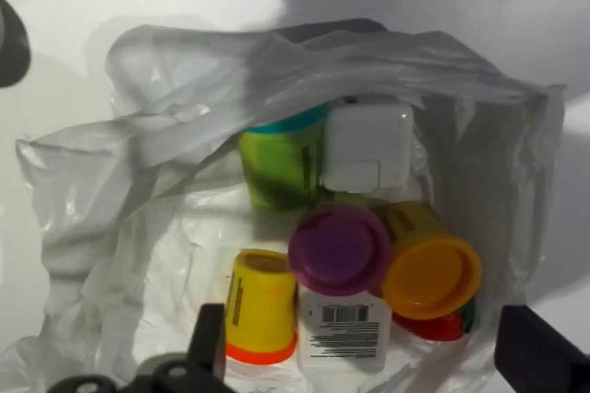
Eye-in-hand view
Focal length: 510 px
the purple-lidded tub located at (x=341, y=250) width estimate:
51 millimetres.
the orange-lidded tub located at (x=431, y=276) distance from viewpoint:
260 millimetres.
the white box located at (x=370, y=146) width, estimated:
44 millimetres.
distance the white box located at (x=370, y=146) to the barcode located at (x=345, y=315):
101 millimetres.
